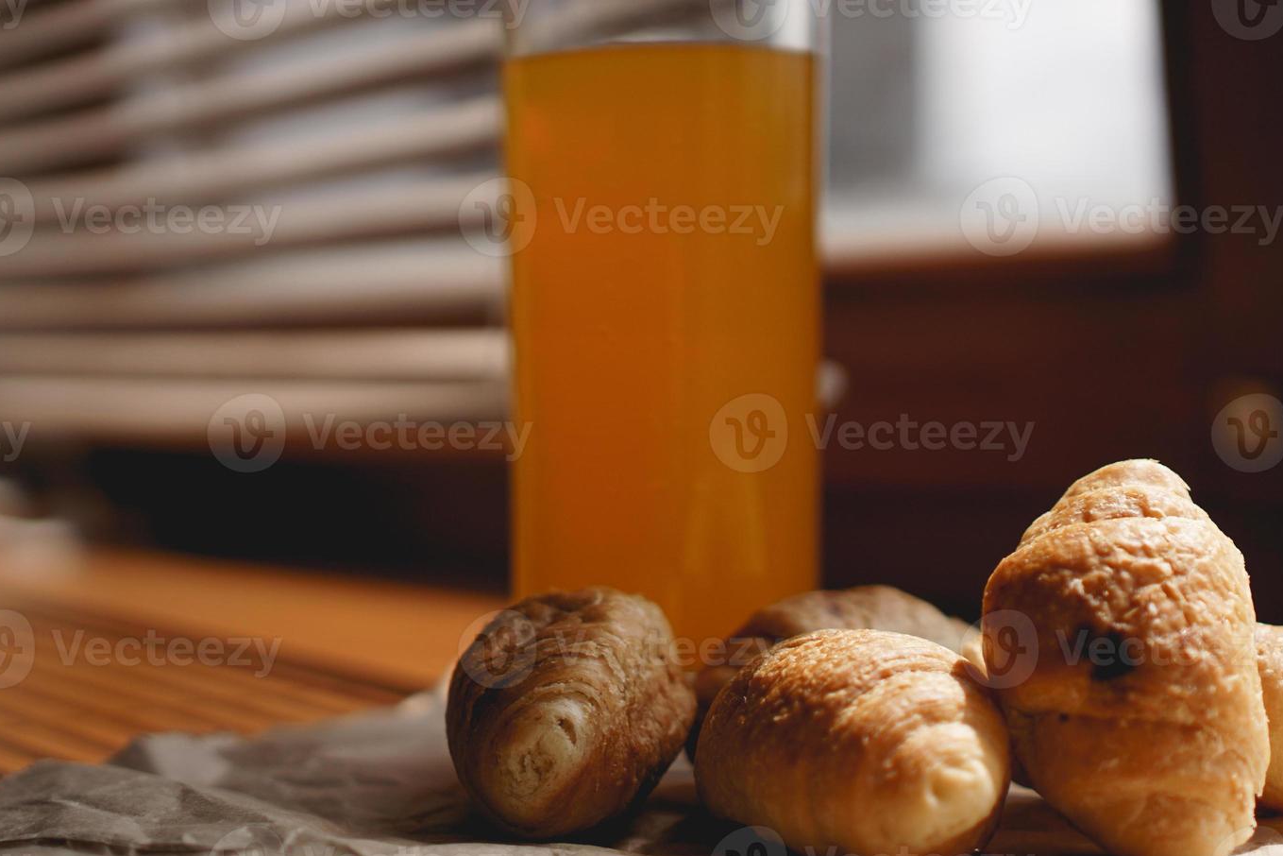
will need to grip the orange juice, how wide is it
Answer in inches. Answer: 3.2
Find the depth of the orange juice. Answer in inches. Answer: 22.5
